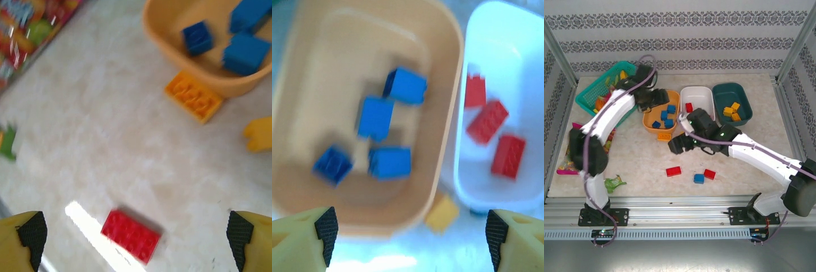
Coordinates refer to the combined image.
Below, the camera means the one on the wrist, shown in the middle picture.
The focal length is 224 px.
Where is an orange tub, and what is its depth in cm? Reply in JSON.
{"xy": [317, 68], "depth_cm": 24.3}
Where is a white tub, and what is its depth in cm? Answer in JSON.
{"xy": [515, 56], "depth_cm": 33.7}
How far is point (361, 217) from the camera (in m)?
0.214
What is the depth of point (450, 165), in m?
0.246
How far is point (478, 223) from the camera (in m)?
0.337
